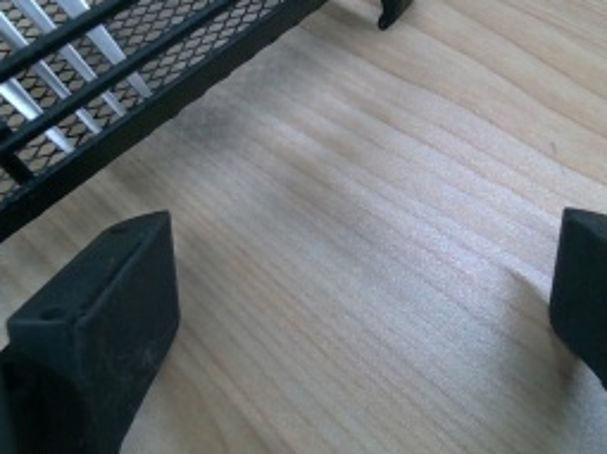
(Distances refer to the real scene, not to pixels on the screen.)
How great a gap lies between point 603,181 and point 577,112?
2.1 cm

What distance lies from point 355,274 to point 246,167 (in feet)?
0.122

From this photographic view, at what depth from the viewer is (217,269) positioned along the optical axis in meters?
0.113

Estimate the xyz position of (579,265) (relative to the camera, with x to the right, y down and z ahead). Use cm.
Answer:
(4.5, 0.6, 8.3)

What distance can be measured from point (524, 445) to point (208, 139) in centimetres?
9.5

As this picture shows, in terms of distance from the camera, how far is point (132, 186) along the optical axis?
123mm

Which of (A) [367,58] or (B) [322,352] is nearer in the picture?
(B) [322,352]

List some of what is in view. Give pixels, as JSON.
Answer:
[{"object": "basket", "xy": [117, 51]}]

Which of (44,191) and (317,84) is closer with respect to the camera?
(44,191)

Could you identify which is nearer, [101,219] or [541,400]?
[541,400]

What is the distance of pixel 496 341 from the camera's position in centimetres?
10.4

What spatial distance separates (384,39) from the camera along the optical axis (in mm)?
142

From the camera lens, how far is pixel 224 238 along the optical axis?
11.6 cm

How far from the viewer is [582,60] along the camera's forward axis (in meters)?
0.136

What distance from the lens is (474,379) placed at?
101 mm

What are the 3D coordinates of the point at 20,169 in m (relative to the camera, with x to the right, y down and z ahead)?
(-0.045, -0.009, 0.083)

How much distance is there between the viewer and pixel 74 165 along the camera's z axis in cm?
8.8

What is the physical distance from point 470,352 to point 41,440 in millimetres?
76
